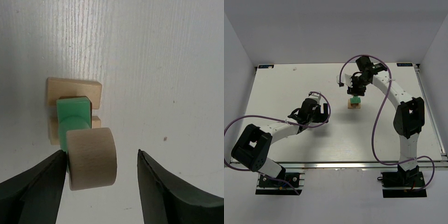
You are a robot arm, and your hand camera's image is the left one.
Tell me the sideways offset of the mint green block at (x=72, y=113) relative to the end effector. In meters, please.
Maybe 0.030 m left.

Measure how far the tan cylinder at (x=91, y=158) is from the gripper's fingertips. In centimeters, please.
approx 1.6 cm

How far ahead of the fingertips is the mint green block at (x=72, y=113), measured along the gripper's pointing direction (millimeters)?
About 59 mm along the axis.

